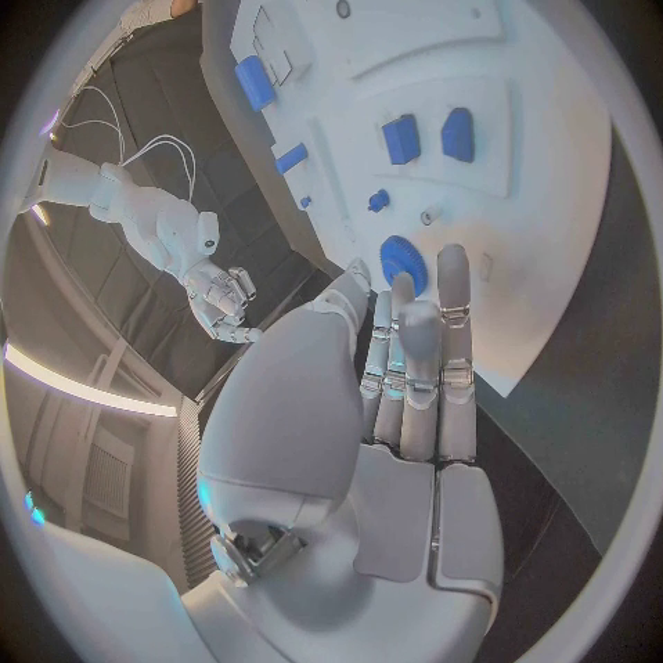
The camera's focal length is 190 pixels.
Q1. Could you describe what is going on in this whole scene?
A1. A grey robot hand reaches towards a round blue piece on a pale board that holds several other blue shapes. Another white robot arm with its own hand is visible on the left, with thin white cables looping above it. The view is strongly curved, as if through a fisheye lens, and dark panels and a bright light strip fill the background.

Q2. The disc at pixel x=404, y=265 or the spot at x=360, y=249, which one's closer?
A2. the disc at pixel x=404, y=265

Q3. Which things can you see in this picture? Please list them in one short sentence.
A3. There is a robot hand, a second robot arm and hand, a pale board, several small coloured pieces, cables and a glowing light strip.

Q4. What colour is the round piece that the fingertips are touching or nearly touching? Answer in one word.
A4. Blue

